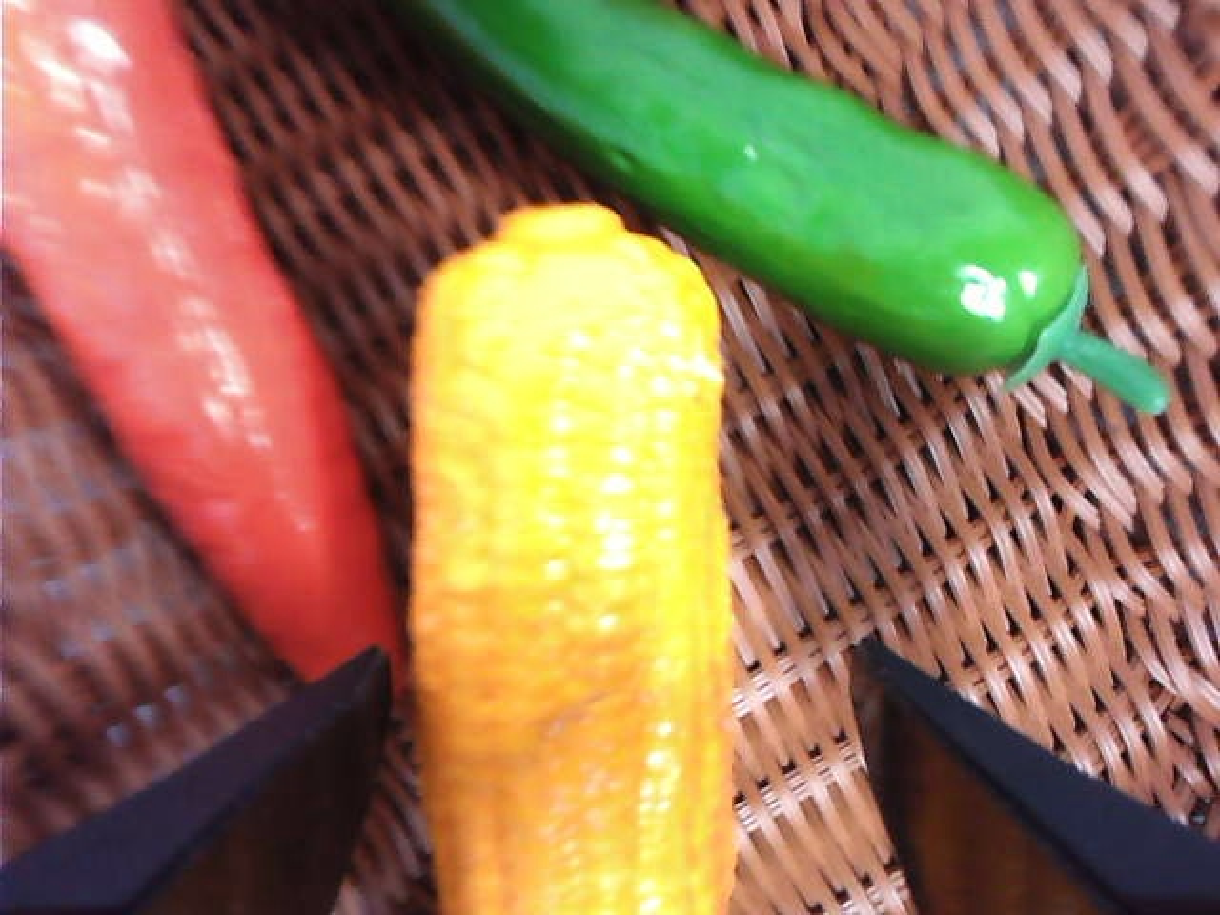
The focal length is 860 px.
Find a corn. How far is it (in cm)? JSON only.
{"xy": [570, 572], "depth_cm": 11.0}
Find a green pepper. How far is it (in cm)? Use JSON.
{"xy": [799, 172], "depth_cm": 13.5}
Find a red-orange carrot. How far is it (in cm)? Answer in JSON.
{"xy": [172, 363], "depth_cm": 12.6}
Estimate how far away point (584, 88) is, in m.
0.143
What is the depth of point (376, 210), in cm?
16.0
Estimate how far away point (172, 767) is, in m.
0.146
